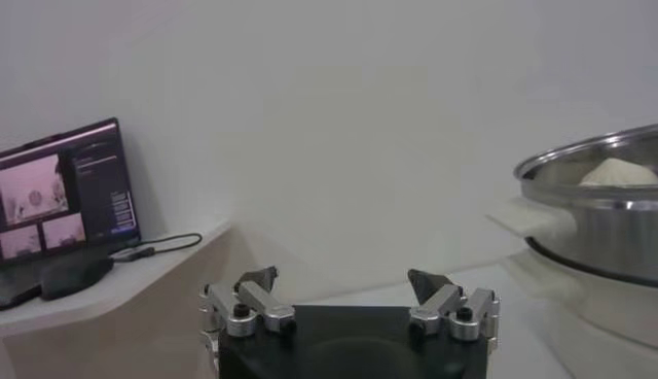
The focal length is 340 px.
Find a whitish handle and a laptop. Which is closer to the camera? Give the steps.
Whitish handle: at (526, 217), depth ≈ 30.4 cm
Laptop: at (67, 205), depth ≈ 70.0 cm
Comparison: 30.4 < 70.0
Closer to the camera: whitish handle
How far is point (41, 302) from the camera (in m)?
0.41
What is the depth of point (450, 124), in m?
0.61
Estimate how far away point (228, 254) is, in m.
0.70
